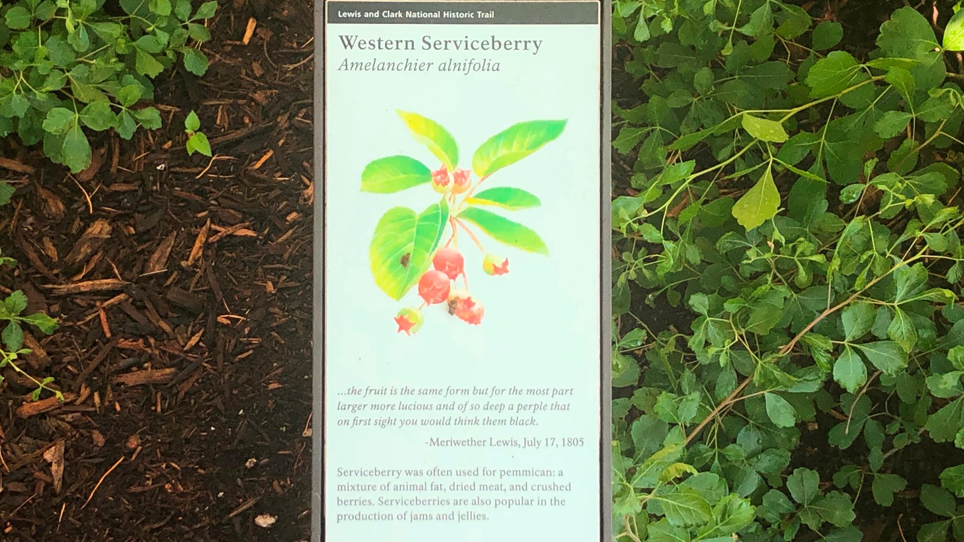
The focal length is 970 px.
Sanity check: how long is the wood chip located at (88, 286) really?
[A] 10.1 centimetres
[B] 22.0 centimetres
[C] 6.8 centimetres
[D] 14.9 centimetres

C

